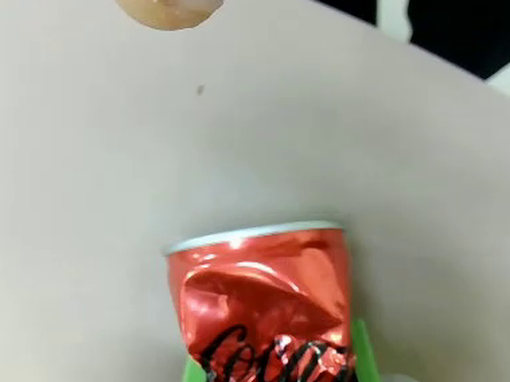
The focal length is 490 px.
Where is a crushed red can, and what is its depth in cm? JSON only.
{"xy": [260, 293], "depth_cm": 11.9}
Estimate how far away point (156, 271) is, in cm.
16.7
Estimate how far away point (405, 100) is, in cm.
15.7
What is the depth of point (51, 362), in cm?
17.2
